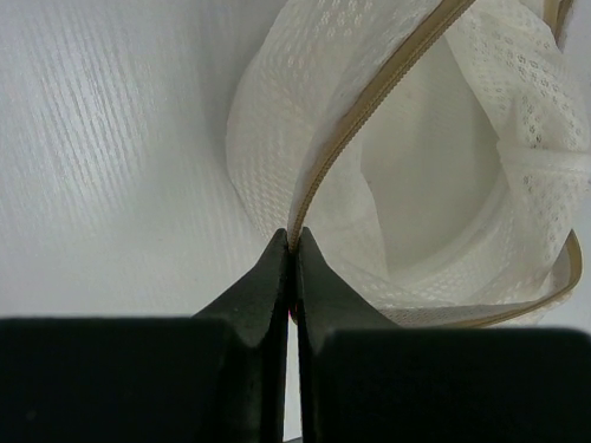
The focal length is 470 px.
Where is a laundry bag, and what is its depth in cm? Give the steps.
Location: (408, 123)
Edges: (228, 128), (588, 128)
Size in the image = 588 − 228 = 360 px
True size ≈ 17.2 cm
Distance = focal length × true size ÷ size in the image = 470 × 17.2 ÷ 360 = 22.5 cm
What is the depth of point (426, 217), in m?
0.257
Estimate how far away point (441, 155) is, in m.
0.247
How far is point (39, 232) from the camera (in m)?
0.215
